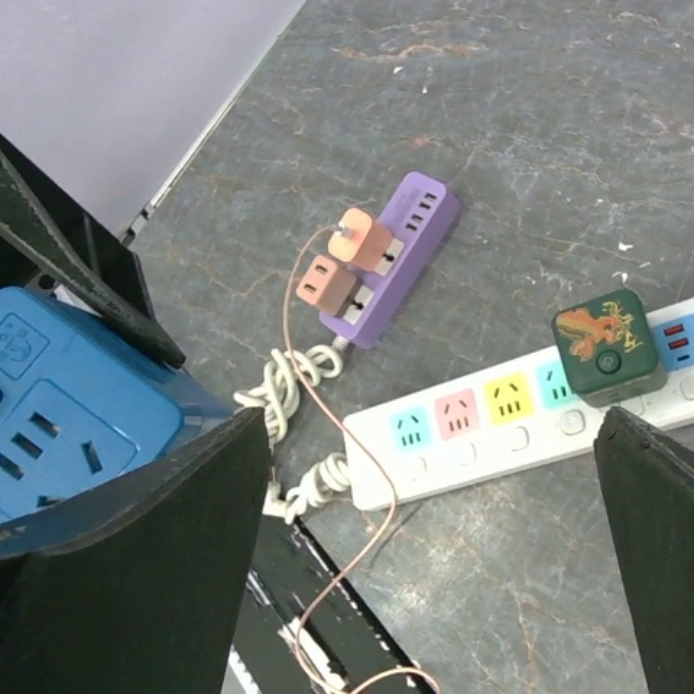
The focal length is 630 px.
Is the blue cube socket at x=39, y=411's pixel x-coordinate less than half the image width?
Answer: yes
When listing objects in order starting from the image's right edge, does the blue cube socket at x=39, y=411 come before or after the gripper?
Answer: after
If the camera photo were rotated 360 degrees, which side of the white power strip at x=448, y=437 would the dark green cube plug at x=602, y=333 appear on: right or left?
Answer: right
If a tool must reach the dark green cube plug at x=602, y=333 from the side not facing the white power strip at x=448, y=437, is that left or right, from the camera's view?
Answer: right
Judging sizes from this photo as if everything were the same distance away, would you overestimate or underestimate the size of the blue cube socket at x=39, y=411 relative to the dark green cube plug at x=602, y=333?
Answer: overestimate
